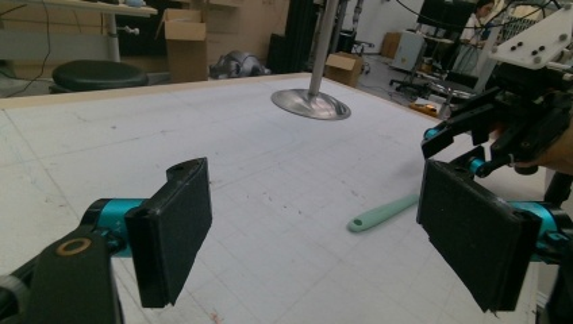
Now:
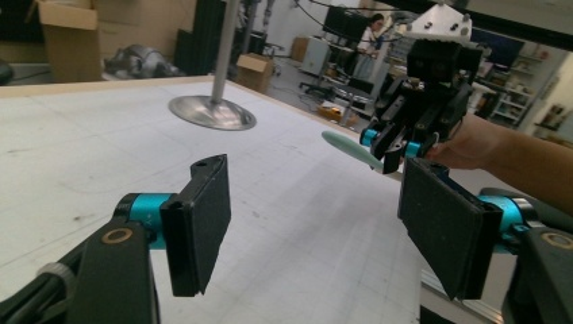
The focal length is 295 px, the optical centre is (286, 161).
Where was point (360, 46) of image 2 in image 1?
[462, 37]
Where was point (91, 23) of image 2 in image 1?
[201, 35]
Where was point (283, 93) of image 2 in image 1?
[372, 91]
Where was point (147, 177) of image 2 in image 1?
[259, 155]
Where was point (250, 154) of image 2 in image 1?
[346, 141]
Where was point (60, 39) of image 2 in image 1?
[177, 51]
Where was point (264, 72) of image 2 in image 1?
[352, 70]
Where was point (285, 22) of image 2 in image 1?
[376, 17]
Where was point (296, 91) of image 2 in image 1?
[386, 88]
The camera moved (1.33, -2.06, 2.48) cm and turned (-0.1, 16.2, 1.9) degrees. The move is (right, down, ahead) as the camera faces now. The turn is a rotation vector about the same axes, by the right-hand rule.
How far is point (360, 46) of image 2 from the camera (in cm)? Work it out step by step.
In image 1: (462, 37)
Lens distortion: small
With the camera's turn undone = (462, 37) rotated by (0.1, -16.2, -1.9) degrees = (359, 46)
Shift in x = 359 − 360 = -1 px, too small to triangulate
Depth by eye ≈ 358.0 cm
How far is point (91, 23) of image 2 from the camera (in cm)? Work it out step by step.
In image 1: (201, 35)
Lens distortion: small
With the camera's turn undone = (201, 35) rotated by (0.1, -16.2, -1.9) degrees = (95, 22)
Shift in x = 95 − 91 = 4 px, too small to triangulate
Depth by eye ≈ 182.5 cm
